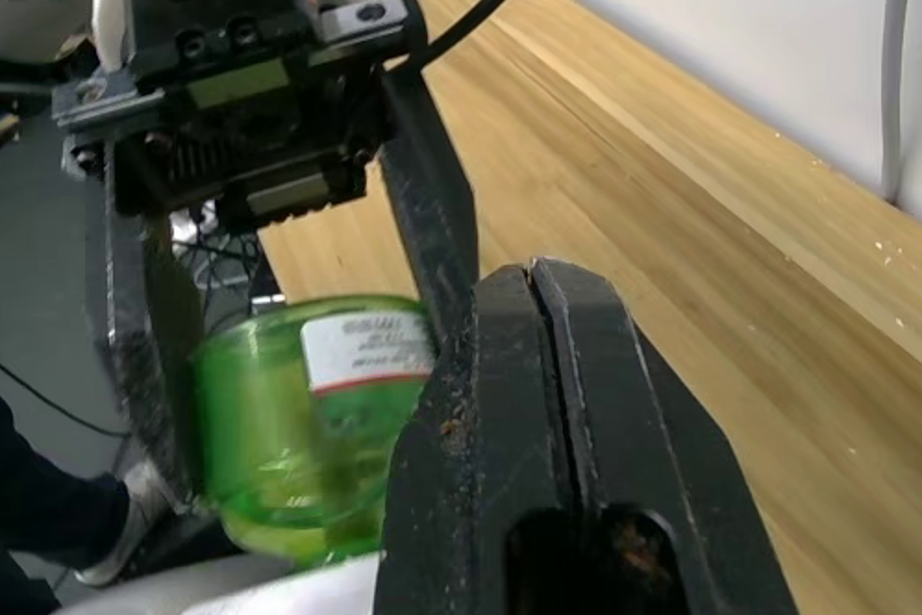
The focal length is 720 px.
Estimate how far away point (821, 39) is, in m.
0.34
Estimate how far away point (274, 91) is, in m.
0.15
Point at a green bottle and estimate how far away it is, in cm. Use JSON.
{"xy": [311, 386], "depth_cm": 12.2}
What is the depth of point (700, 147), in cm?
43.8
